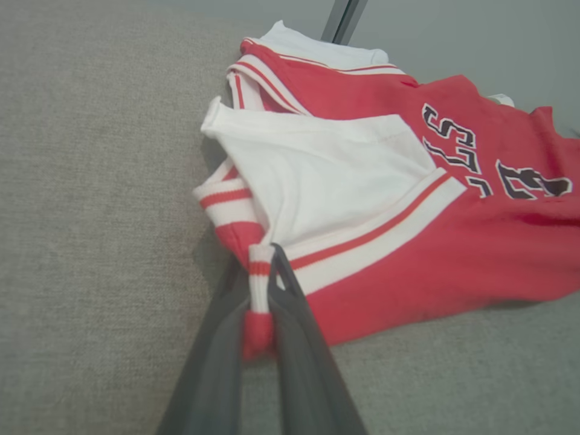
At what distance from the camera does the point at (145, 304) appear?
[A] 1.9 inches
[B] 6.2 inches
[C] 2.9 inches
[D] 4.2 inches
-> D
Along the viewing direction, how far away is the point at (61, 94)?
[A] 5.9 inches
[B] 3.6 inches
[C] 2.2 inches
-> A
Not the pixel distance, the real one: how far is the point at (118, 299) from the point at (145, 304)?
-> 0.4 inches.
